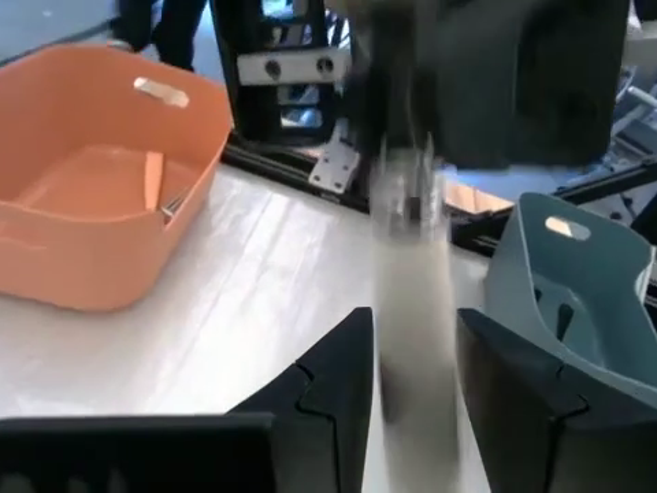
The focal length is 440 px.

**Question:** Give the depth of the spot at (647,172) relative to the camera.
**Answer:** 19.4 inches

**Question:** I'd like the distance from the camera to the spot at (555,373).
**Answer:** 2.7 inches

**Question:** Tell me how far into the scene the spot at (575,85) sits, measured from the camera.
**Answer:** 4.0 inches

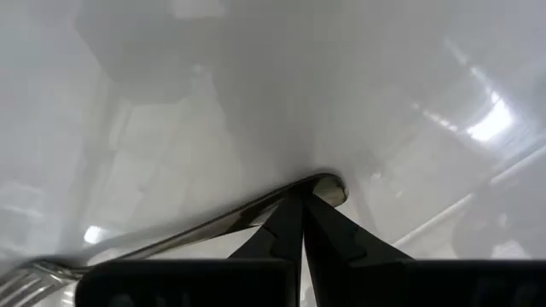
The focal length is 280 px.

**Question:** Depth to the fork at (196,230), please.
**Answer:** 4.7 inches

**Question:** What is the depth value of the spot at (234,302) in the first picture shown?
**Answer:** 18.0 inches

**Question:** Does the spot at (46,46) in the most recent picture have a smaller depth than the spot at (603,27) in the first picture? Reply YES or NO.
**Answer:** YES

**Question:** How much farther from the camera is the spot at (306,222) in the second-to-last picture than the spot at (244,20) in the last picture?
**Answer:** 20.3 inches

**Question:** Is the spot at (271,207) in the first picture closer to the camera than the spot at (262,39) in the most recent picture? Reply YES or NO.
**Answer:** NO

